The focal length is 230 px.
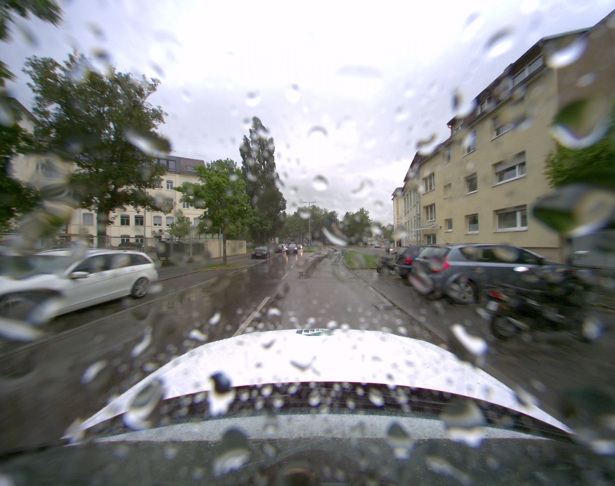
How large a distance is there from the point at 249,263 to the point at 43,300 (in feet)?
49.8

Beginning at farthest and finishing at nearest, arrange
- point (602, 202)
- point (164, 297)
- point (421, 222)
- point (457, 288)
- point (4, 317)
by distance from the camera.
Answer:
point (421, 222), point (602, 202), point (164, 297), point (457, 288), point (4, 317)

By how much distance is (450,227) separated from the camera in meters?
18.1

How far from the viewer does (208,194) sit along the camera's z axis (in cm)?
1451

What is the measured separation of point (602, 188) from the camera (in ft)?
25.5

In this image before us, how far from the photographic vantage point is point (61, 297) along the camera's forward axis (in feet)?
15.4

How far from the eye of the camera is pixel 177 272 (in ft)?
40.9

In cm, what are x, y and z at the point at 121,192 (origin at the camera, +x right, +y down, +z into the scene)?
(-1148, -295, 1391)

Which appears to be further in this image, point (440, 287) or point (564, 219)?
point (564, 219)

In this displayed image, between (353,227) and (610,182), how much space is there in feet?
204

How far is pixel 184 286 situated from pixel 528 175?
16238mm

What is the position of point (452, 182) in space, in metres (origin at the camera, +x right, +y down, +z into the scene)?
(10.52, -4.38, 17.19)

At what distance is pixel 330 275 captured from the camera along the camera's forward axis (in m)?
10.7

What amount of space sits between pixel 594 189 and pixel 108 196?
23619 mm

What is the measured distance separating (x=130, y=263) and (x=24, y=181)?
12.7 m

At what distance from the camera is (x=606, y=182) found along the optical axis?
7.37m

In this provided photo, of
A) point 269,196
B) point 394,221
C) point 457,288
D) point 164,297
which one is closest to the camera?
point 457,288

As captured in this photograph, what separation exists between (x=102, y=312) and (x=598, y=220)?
674 inches

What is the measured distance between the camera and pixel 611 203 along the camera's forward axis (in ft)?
24.8

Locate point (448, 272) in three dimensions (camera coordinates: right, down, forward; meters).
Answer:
(3.33, 0.74, 5.61)

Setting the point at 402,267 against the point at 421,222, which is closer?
the point at 402,267

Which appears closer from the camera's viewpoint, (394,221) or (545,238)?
(545,238)

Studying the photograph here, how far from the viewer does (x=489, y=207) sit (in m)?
13.6
